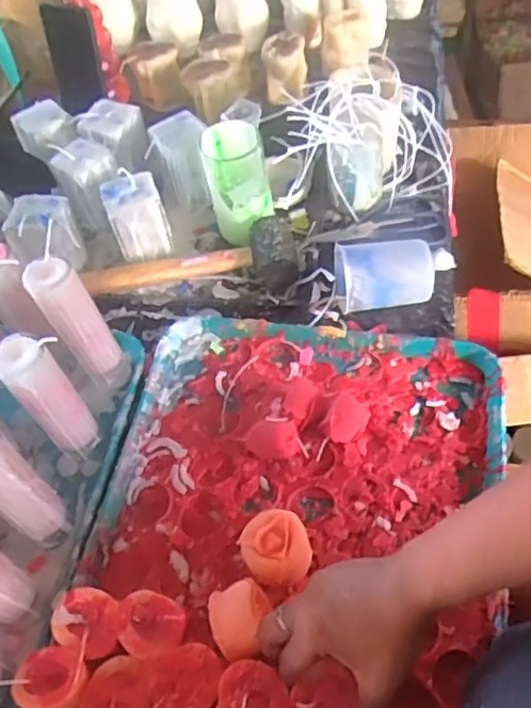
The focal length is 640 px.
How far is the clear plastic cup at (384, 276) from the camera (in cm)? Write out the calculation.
Endpoints: (334, 276), (435, 276)
True size ≈ 10.7 cm
Size in the image = 435 − 334 = 101 px
Distance = focal length × true size / size in the image = 640 × 10.7 / 101 = 67.8 cm
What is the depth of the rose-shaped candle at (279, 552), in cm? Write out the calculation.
Endpoints: (274, 508), (274, 586)
True size ≈ 6.4 cm
Size in the image = 586 − 508 = 78 px
Distance = focal length × true size / size in the image = 640 × 6.4 / 78 = 52.5 cm
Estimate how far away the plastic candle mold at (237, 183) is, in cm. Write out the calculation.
Endpoints: (221, 121), (249, 244)
True size ≈ 14.5 cm
Size in the image = √((249 − 221)² + (244 − 121)²) = 126 px
Distance = focal length × true size / size in the image = 640 × 14.5 / 126 = 73.7 cm
